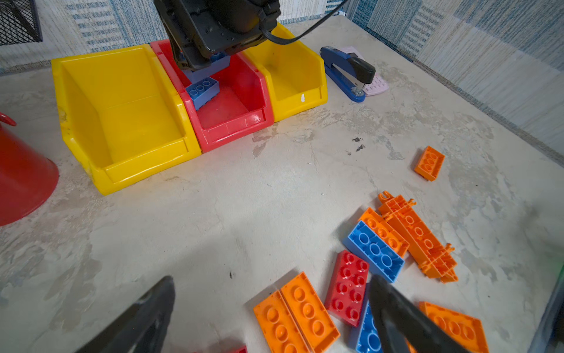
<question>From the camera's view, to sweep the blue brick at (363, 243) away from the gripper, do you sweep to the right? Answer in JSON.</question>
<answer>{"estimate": "yes"}</answer>
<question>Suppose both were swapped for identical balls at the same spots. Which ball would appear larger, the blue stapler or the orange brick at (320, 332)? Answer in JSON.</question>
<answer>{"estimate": "the orange brick"}</answer>
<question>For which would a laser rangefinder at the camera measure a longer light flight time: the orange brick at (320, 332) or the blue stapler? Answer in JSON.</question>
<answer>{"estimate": "the blue stapler"}</answer>
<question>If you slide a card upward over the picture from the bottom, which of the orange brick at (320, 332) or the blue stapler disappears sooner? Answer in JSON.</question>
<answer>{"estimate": "the orange brick"}</answer>
